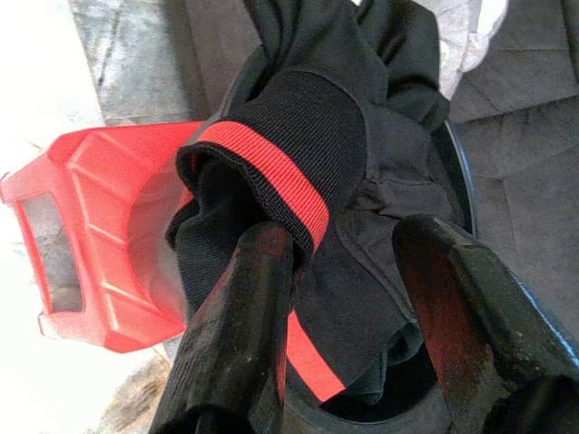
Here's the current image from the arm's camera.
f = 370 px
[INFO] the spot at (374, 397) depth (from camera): 268 mm
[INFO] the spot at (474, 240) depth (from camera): 79 mm
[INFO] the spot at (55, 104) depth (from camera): 789 mm
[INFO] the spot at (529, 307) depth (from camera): 64 mm
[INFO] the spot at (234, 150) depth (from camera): 107 mm
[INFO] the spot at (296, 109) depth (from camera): 129 mm
